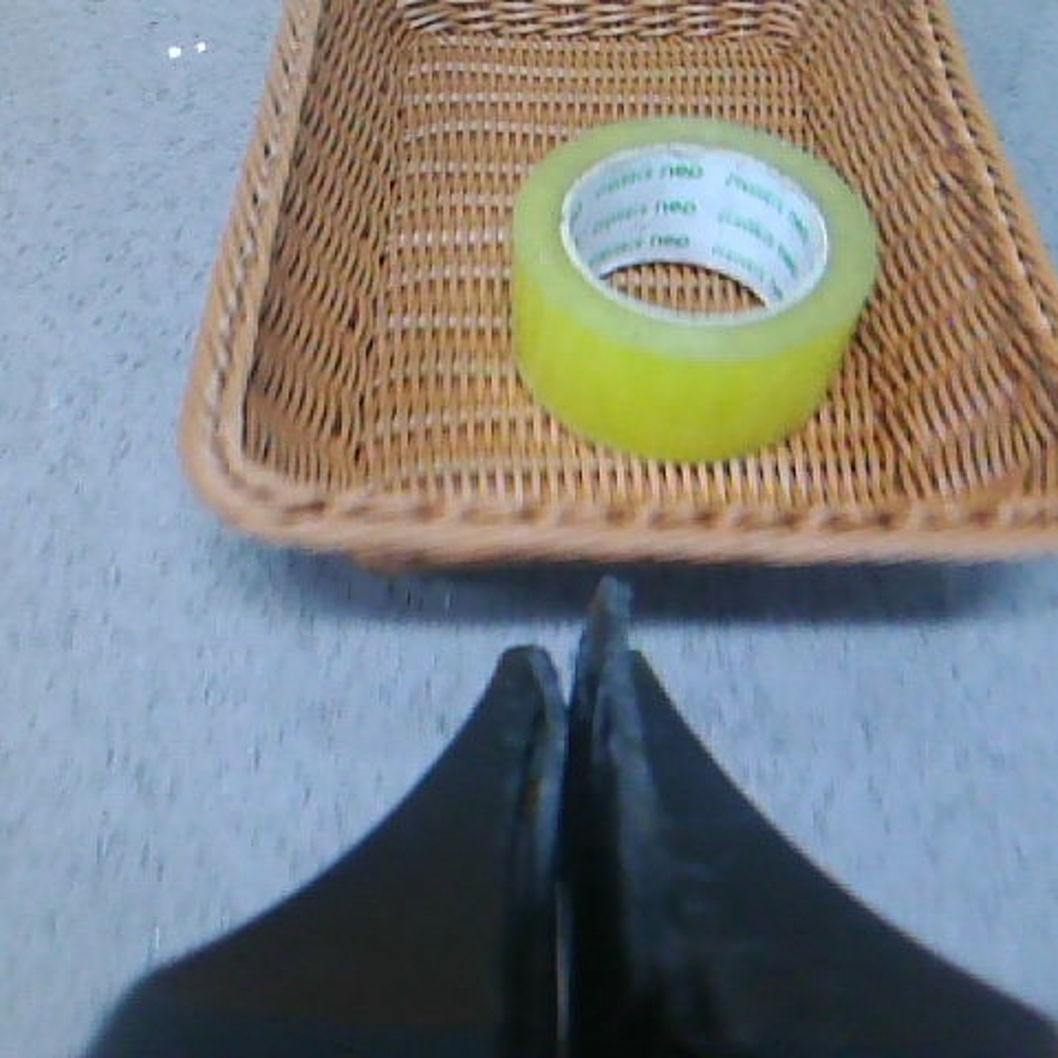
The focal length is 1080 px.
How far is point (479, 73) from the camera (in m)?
0.46
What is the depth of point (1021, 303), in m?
0.32
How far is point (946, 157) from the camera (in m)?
0.37
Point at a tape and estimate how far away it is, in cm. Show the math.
Location: (649, 380)
Opposite edges: (514, 289), (869, 289)
Size in pixels = 869 - 514 = 355 px
True size: about 10.3 cm
Depth = focal length * true size / size in pixels = 1080 * 10.3 / 355 = 31.3 cm
